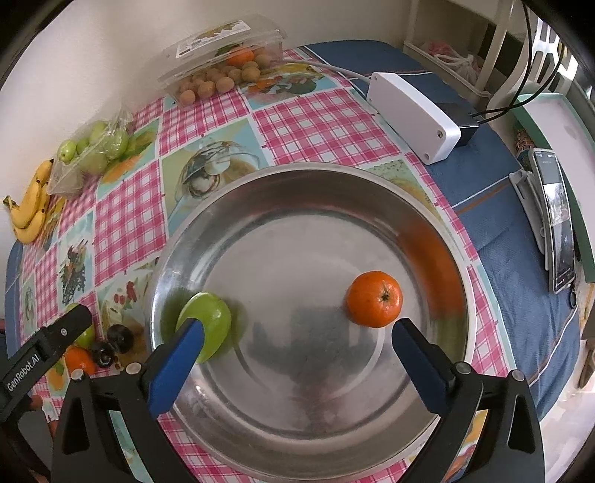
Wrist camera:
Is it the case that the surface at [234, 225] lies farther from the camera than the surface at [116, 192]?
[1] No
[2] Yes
1
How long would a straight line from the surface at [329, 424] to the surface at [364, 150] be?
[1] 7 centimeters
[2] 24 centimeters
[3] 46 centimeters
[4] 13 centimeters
2
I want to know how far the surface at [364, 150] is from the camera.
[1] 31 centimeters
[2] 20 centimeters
2
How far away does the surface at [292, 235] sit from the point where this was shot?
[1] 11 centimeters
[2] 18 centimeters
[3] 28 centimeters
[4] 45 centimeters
2
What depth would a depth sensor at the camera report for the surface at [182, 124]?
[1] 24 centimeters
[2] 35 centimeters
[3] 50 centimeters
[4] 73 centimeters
1
